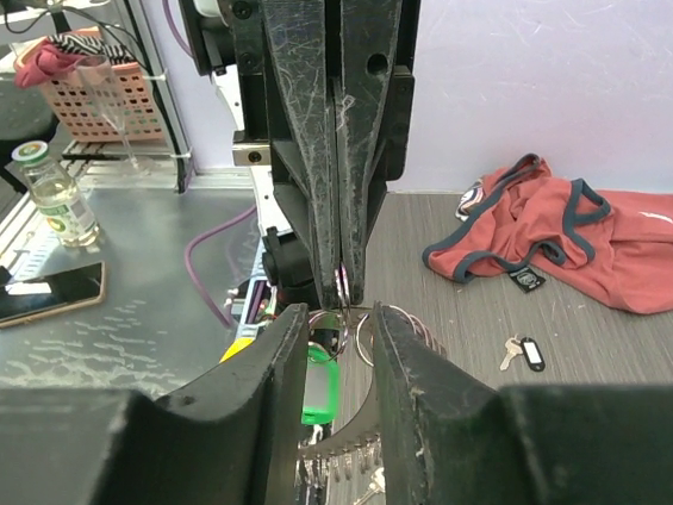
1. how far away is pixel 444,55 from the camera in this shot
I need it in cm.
71.0 cm.
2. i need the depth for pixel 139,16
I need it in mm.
678 mm.
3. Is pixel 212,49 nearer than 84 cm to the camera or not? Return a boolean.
True
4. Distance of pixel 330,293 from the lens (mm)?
156 mm.
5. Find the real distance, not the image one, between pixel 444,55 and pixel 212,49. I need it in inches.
14.5 in.
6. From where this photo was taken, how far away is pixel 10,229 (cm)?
79.9 cm.
